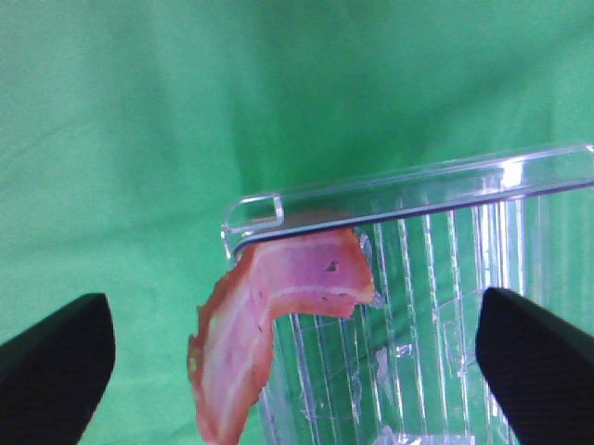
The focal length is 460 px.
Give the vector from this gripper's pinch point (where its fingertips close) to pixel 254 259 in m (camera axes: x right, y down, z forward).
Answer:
(-0.015, -0.010, 0.054)

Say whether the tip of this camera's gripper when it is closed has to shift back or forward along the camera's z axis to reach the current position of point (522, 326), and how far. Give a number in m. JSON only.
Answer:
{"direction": "back", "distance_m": 0.020}

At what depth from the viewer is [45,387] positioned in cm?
9.0

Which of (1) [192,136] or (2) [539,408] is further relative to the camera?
(1) [192,136]

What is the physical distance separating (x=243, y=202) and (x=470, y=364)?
5.41 inches

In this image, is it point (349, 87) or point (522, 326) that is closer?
point (522, 326)

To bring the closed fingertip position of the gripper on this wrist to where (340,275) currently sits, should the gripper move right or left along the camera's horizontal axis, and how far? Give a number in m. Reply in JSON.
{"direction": "right", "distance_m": 0.020}

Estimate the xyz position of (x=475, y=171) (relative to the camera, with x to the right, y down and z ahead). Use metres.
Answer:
(0.077, -0.013, 0.196)

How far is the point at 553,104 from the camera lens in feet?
0.647

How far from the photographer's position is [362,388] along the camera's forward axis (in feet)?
0.744

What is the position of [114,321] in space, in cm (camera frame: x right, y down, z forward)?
(-8.3, 5.5, 21.2)

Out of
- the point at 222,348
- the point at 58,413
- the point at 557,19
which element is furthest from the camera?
the point at 557,19

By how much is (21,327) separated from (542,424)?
0.210m

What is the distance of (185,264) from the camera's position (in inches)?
8.13

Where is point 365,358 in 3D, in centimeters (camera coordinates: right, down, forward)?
(3.4, 7.6, 22.3)

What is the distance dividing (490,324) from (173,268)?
0.138 m

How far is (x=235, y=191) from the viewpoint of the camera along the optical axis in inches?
7.84

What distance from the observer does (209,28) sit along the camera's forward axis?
0.182 meters

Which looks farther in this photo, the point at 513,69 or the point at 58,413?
the point at 513,69

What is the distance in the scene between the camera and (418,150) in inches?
7.84

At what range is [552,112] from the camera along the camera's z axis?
0.650ft

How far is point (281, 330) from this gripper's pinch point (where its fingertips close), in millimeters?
100

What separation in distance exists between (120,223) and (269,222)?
0.261 feet

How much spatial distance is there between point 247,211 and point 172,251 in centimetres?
3.8

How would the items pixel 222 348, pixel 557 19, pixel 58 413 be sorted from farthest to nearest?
pixel 557 19, pixel 222 348, pixel 58 413

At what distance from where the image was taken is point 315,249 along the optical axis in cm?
20.4

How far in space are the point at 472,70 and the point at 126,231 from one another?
162 mm
